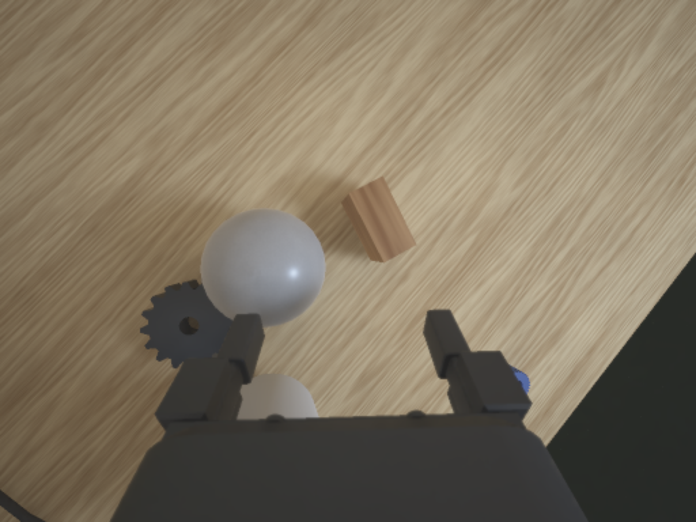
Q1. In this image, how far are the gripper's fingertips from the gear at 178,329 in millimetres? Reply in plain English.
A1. 115 millimetres in a straight line.

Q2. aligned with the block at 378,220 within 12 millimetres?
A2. No.

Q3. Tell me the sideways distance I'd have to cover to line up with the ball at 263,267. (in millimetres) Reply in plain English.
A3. Close to 36 millimetres left.

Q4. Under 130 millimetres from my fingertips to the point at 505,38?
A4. No.

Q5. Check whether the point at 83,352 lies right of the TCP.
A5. No.

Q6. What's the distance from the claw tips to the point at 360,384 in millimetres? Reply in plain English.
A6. 108 millimetres in a straight line.

